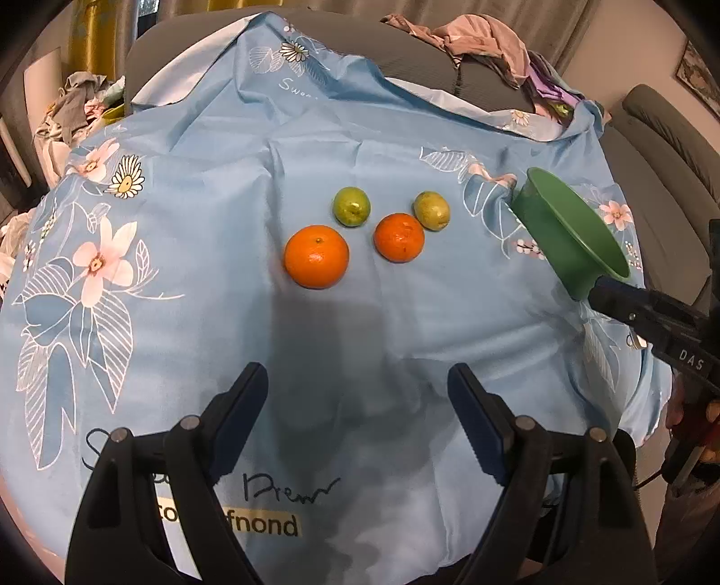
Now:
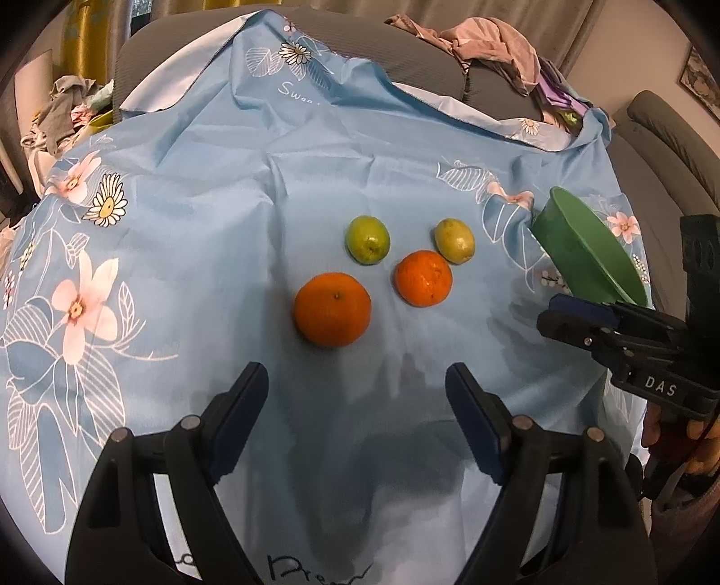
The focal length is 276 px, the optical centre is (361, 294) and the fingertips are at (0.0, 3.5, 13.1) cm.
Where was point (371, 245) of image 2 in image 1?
[353, 209]
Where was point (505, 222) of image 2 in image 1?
[484, 198]
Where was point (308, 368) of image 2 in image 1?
[295, 305]
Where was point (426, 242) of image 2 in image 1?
[406, 212]
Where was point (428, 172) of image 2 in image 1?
[412, 154]
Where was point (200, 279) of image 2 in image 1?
[207, 238]
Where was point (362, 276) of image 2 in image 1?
[345, 236]
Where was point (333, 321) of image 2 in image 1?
[315, 262]
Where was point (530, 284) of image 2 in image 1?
[506, 251]
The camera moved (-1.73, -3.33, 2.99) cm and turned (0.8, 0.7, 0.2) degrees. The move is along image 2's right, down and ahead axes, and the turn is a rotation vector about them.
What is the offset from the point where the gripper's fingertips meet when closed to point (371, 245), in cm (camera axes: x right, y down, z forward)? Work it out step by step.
Same point in image 1: (353, 209)
Lens distortion: too large to triangulate
Estimated depth ~ 20.1 cm
Right of the camera = (x - centre x) * depth / focal length = (371 - 361) * 20.1 / 276 = 0.7 cm
Down from the camera = (y - centre y) * depth / focal length = (245 - 294) * 20.1 / 276 = -3.6 cm
From the fingertips = (right, down, depth) - fingertips = (0.7, -3.6, 20.1) - (0.0, 3.5, 13.1) = (0.7, -7.1, 7.0) cm
If I closed now, would that point be between the fingertips? no
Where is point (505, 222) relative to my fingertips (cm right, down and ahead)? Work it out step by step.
Same point in image 1: (484, 198)
Lens distortion: too large to triangulate
Estimated depth ~ 28.7 cm
Right of the camera ~ 17.1 cm
Down from the camera ~ -8.4 cm
From the fingertips = (right, down, depth) - fingertips = (17.1, -8.4, 28.7) - (0.0, 3.5, 13.1) = (17.1, -11.9, 15.6) cm
If I closed now, would that point be between the fingertips? no
